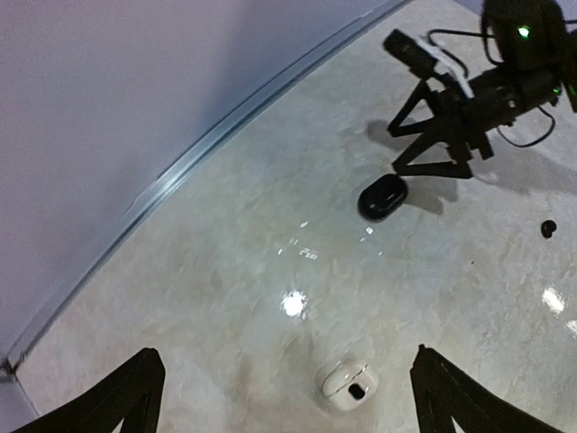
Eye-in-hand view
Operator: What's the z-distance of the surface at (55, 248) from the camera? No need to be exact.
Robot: About 30 cm.
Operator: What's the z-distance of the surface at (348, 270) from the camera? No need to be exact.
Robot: About 33 cm.
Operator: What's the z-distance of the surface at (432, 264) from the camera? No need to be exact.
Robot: About 33 cm.
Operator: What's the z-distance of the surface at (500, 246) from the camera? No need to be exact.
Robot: About 33 cm.
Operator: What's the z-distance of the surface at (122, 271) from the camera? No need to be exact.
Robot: About 34 cm.
